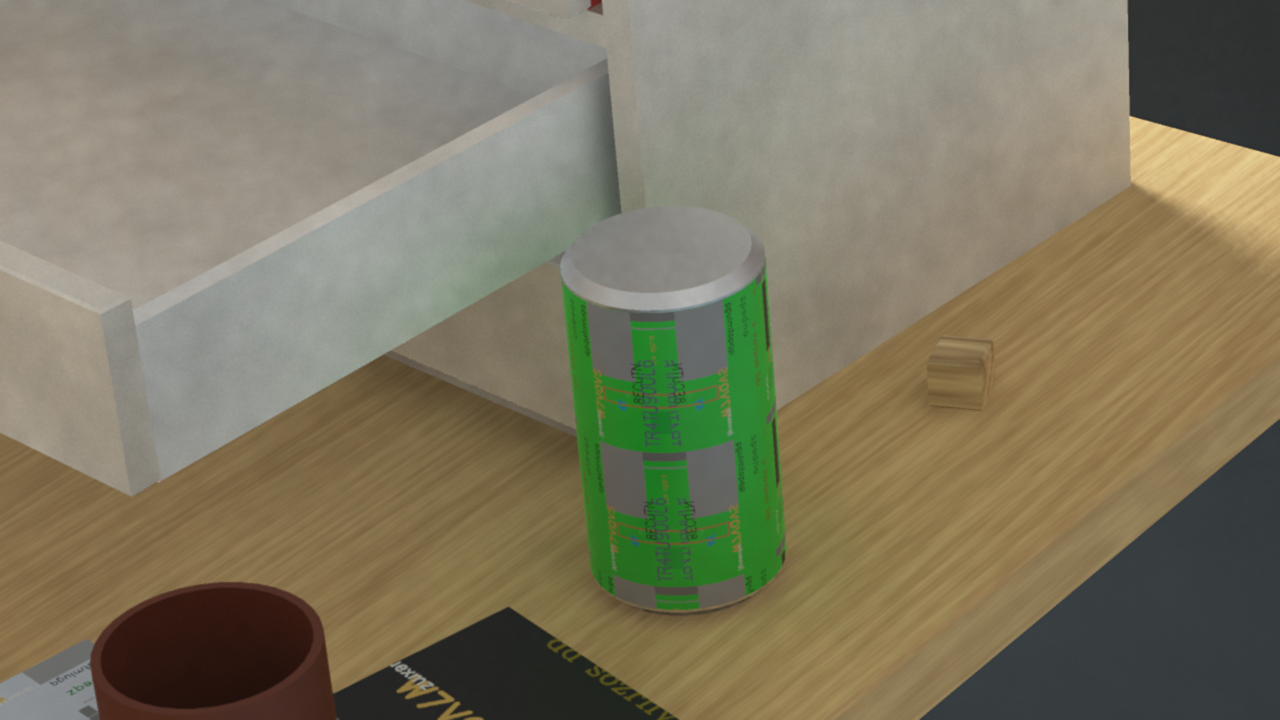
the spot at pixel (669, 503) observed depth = 127 cm
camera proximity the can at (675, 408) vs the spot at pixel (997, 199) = the can at (675, 408)
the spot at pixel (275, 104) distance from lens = 143 cm
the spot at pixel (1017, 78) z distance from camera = 145 cm
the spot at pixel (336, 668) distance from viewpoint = 129 cm
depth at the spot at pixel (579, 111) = 131 cm
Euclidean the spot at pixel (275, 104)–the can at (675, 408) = 26 cm
